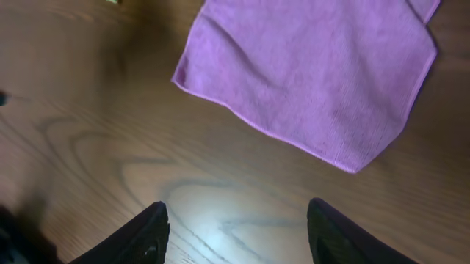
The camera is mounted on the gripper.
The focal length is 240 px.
How far do I shift left or right to line up with the cloth near (313, 65)?
(A) 9 centimetres to the left
(B) 9 centimetres to the right
Answer: (B)
what's the forward distance to the cloth near (313, 65) from the fingertips along the tool axis
(A) 8 centimetres
(B) 21 centimetres
(C) 13 centimetres
Answer: (B)
The cloth near (313, 65): does the gripper go up or down in its camera picture to point straight at it?
(A) down
(B) up
Answer: (B)
